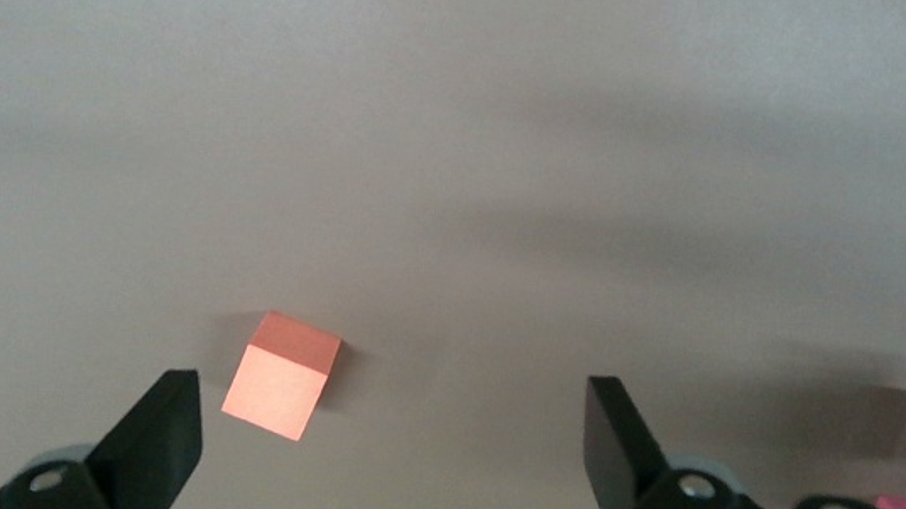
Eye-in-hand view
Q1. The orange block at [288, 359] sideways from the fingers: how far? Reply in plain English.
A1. I need to move sideways to line up with the orange block at [288, 359], and the move is 9.7 cm to the left.

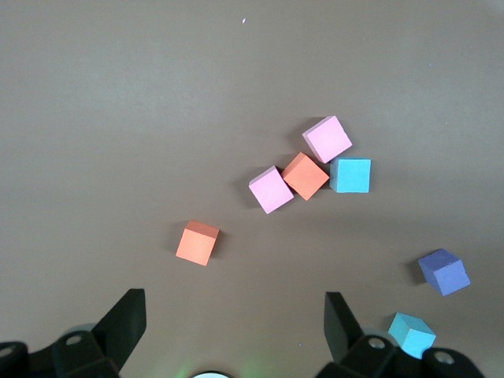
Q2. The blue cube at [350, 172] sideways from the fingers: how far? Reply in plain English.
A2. I need to move sideways to line up with the blue cube at [350, 172], and the move is 18.5 cm to the right.

